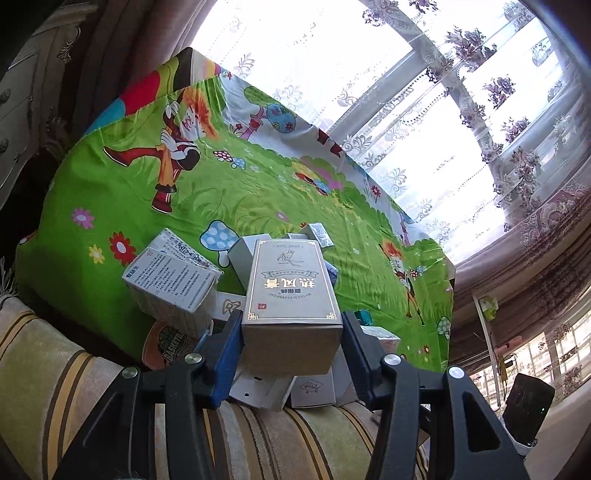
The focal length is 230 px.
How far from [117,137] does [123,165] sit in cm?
4.2

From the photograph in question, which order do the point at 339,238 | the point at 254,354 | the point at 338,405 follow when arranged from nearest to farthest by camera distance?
the point at 254,354 < the point at 338,405 < the point at 339,238

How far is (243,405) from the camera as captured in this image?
15.1 centimetres

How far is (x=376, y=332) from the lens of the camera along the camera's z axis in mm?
226

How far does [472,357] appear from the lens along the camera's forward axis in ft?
3.294

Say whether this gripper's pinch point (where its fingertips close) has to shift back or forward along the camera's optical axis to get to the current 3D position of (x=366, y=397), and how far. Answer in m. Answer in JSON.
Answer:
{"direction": "back", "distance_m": 0.064}

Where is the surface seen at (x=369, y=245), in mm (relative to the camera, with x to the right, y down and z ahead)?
(186, -24, 523)

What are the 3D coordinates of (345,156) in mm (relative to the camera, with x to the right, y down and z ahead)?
(165, -304, 643)

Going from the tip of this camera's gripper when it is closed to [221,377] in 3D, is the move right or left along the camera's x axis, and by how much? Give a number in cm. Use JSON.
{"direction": "left", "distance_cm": 2.6}

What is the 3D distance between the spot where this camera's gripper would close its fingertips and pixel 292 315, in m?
0.020

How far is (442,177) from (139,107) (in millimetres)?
946

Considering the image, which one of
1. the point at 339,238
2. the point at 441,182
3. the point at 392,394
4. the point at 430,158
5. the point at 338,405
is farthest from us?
the point at 441,182

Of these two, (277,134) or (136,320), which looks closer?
(136,320)

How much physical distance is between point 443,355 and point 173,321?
2.123 ft

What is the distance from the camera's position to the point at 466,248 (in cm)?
95.2

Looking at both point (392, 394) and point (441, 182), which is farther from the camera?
point (441, 182)

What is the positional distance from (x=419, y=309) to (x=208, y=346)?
0.593m

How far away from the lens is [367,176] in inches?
27.58

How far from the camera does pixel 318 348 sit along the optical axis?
0.113 meters

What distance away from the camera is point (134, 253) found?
182 millimetres

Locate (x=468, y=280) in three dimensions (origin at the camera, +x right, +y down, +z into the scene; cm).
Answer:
(91.3, 12.9, 90.8)

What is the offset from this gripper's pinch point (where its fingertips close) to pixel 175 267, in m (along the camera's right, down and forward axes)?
(-0.087, -0.026, 0.024)

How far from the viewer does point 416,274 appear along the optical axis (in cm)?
62.0

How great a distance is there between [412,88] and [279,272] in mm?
763

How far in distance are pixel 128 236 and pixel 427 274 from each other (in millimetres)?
731

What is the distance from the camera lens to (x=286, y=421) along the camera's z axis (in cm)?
14.8

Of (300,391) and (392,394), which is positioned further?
(300,391)
